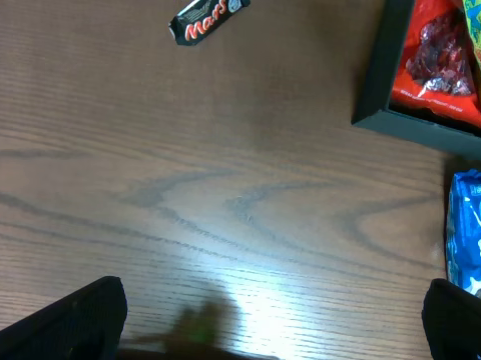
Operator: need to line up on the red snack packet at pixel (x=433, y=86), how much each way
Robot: right: 145 mm; up: 20 mm
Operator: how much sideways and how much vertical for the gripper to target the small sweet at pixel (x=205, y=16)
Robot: left: 61 mm; up: 77 mm
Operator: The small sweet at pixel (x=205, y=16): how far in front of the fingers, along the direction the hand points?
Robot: 266 mm
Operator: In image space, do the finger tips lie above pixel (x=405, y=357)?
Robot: yes
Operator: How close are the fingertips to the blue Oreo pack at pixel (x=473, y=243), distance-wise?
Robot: 281 mm
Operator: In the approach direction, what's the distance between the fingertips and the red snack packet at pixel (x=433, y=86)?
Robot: 228 mm
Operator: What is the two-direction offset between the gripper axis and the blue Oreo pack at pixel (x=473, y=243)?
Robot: right: 188 mm; down: 113 mm
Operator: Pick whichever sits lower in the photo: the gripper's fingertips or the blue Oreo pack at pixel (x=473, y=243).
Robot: the gripper's fingertips
